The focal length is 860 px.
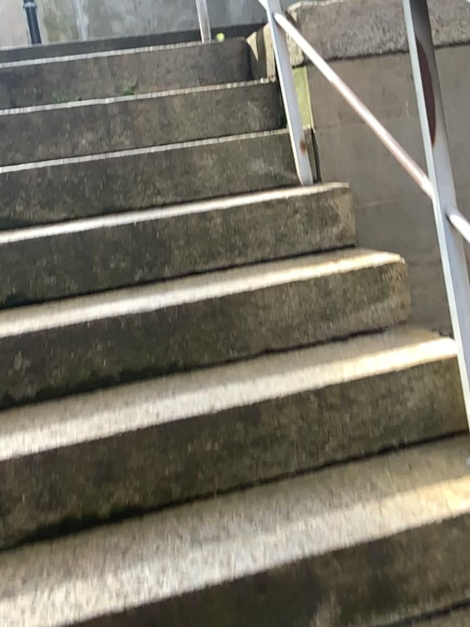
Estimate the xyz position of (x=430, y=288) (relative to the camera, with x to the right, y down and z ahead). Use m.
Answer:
(0.59, -0.08, 2.59)

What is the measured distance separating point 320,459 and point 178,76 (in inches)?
71.7

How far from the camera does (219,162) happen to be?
257 centimetres

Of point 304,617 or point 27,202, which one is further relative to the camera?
point 27,202

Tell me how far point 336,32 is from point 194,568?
5.62 ft

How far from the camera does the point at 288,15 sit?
2.51m

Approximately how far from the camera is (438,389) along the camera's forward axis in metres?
1.74

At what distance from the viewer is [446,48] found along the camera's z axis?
8.50ft

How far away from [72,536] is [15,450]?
18cm

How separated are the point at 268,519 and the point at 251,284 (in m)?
0.66

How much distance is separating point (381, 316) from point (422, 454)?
416 millimetres

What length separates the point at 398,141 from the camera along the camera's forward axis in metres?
2.57

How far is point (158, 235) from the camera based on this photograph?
2.21m

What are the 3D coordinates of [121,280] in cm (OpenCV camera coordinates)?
(-28, -8, 215)

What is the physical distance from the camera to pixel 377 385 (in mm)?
1700

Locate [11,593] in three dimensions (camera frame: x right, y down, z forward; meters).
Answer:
(-0.35, 0.45, 1.42)

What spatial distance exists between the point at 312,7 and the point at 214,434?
145 cm

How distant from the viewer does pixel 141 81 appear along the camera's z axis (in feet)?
10.0

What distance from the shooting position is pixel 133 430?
1613mm
